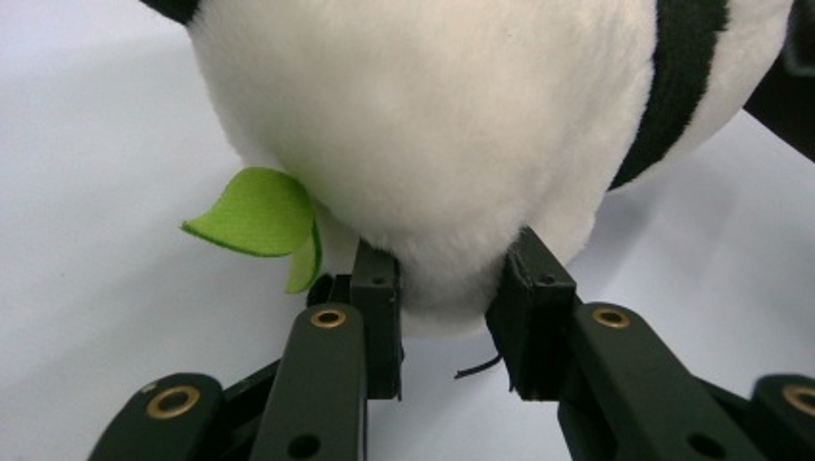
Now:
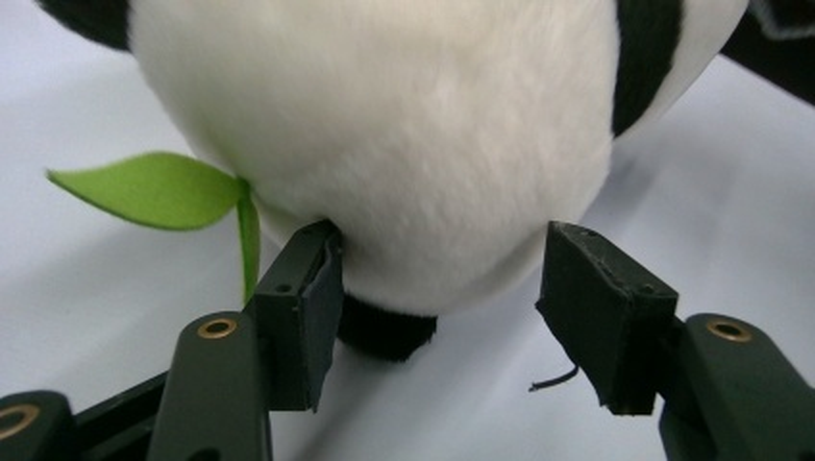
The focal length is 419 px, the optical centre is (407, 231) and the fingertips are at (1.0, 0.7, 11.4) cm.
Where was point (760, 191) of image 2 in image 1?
[748, 229]
